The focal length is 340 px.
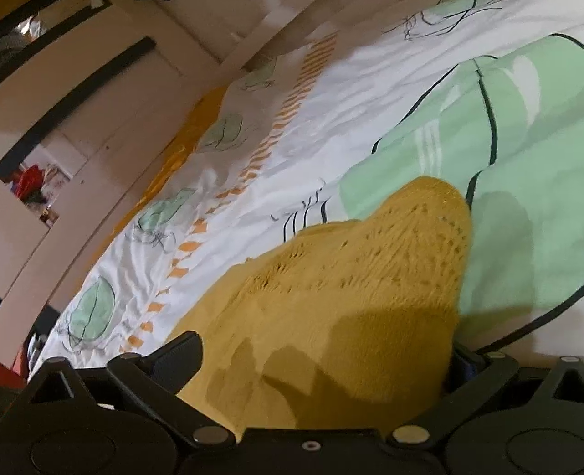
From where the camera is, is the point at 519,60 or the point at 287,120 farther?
the point at 287,120

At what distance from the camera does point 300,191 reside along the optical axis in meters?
0.326

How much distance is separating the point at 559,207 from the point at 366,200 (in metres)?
0.131

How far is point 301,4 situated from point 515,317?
3.295 ft

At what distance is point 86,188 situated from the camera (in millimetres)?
828

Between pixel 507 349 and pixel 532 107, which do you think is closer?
pixel 507 349

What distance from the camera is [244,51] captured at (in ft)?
3.372

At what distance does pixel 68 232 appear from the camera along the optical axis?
30.39 inches

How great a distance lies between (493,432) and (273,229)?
261mm

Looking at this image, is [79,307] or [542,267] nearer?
[542,267]

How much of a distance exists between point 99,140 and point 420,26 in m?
0.890

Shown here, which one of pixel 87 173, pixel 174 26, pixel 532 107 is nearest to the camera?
pixel 532 107

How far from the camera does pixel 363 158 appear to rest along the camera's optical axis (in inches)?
10.71

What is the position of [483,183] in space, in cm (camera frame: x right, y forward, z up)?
(9.3, 14.6, 2.8)

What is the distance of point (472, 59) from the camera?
0.219 m

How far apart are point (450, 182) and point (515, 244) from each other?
0.062 metres

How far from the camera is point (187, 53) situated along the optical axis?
42.23 inches

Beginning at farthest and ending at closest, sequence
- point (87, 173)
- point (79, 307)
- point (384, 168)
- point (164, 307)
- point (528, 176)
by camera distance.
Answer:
1. point (87, 173)
2. point (79, 307)
3. point (164, 307)
4. point (384, 168)
5. point (528, 176)

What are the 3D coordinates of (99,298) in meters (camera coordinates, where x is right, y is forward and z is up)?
(-0.357, 0.548, -0.108)

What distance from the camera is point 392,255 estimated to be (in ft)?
0.369

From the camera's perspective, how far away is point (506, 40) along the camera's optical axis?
0.198 meters

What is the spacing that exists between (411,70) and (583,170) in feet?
0.919

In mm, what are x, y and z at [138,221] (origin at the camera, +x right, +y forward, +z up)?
(-318, 654, 35)
